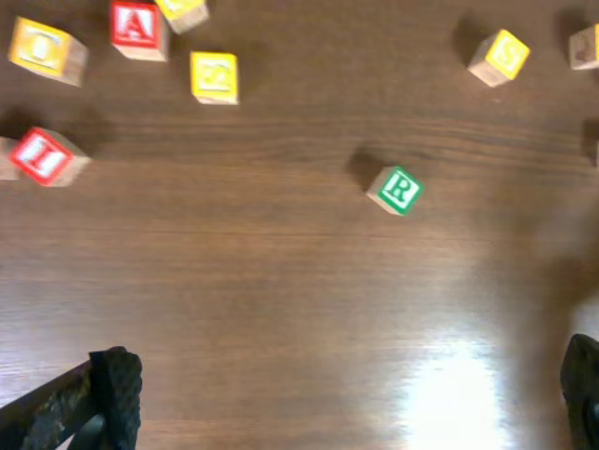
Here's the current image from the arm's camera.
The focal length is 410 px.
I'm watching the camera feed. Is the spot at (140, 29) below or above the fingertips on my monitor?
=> above
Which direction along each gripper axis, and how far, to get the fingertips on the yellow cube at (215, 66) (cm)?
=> 9.0 cm left / 4.6 cm up / 24.2 cm forward
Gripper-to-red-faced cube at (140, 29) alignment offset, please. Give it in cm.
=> 13.9 cm left / 7.2 cm up
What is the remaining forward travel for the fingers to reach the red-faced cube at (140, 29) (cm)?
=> ~24.1 cm
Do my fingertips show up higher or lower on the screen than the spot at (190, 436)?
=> higher
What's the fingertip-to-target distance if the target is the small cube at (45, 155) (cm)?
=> ~28.4 cm
